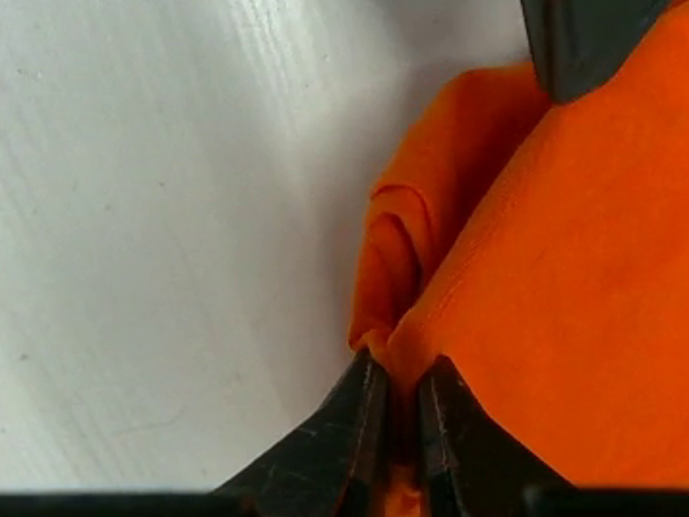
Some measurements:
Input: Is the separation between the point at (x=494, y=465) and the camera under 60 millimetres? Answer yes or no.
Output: No.
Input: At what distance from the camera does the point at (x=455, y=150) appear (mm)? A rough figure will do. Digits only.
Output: 184
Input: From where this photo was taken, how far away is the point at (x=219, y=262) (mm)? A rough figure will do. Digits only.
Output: 201
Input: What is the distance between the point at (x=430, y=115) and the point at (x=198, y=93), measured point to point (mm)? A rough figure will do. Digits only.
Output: 56
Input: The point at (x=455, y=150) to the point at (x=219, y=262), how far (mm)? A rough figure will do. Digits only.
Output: 67
